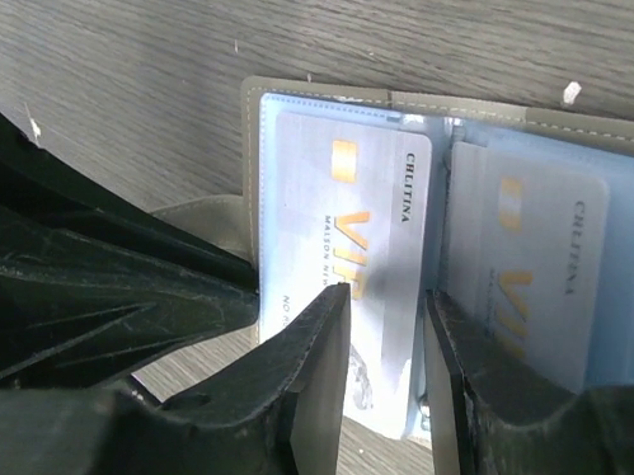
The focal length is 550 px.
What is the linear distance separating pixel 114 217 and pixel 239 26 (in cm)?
7.4

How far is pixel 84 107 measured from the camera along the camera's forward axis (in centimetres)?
26.7

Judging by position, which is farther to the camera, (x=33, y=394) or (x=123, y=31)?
(x=123, y=31)

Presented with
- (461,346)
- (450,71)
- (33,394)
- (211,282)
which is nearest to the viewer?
(33,394)

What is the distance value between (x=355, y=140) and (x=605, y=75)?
6.4cm

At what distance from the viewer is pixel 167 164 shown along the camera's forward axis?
23.1 centimetres

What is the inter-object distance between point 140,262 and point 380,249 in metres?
0.07

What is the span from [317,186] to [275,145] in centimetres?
2.0

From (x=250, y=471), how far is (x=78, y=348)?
0.445 feet

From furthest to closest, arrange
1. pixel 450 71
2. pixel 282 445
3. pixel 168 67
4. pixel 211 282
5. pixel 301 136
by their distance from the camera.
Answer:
pixel 168 67 → pixel 211 282 → pixel 301 136 → pixel 450 71 → pixel 282 445

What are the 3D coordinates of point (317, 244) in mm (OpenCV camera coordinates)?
(1, 2, 164)

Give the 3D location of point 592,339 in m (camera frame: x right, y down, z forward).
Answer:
(0.060, 0.022, 0.112)

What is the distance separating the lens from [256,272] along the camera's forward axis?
198 mm

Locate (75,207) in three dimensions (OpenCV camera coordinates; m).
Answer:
(-0.067, -0.008, 0.164)

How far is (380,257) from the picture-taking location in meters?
0.15

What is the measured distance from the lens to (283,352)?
98mm

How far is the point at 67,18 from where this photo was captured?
10.21 inches

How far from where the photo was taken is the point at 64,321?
168 millimetres

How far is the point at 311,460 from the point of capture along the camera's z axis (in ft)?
0.31

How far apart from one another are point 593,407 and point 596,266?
0.281 feet

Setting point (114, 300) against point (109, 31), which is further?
point (109, 31)

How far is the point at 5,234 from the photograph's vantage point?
0.14 metres
